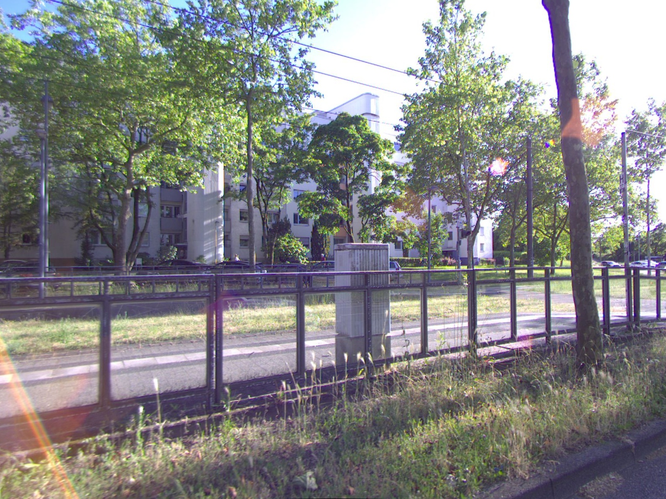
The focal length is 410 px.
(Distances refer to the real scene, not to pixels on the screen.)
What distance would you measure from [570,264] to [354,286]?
2.59 meters

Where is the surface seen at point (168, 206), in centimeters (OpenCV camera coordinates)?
(-1761, -441, 4417)

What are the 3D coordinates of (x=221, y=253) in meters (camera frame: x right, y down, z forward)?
(-10.87, 0.37, 39.91)

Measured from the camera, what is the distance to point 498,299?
41.4 feet

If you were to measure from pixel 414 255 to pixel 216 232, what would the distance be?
26.7 m

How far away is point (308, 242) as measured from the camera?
166ft

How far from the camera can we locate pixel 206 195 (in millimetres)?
38874

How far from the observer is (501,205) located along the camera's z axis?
1582 inches

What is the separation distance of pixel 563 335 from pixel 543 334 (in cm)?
30

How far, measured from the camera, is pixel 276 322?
28.3 ft

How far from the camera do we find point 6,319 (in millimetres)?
9097

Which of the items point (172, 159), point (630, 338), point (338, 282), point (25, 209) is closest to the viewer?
point (338, 282)

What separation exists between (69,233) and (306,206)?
20.9 metres

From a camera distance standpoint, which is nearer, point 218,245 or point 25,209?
point 25,209

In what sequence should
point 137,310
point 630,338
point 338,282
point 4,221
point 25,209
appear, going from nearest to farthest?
point 338,282
point 630,338
point 137,310
point 25,209
point 4,221

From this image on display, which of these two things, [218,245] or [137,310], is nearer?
[137,310]

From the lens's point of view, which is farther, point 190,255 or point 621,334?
point 190,255

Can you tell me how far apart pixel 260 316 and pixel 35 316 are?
5232mm

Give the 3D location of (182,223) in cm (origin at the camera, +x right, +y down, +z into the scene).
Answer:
(-1510, -256, 4133)

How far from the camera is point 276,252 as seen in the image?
42790mm

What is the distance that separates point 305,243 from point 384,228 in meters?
14.4

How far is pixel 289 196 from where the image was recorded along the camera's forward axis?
48.9m

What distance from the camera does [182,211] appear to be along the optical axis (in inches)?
1623
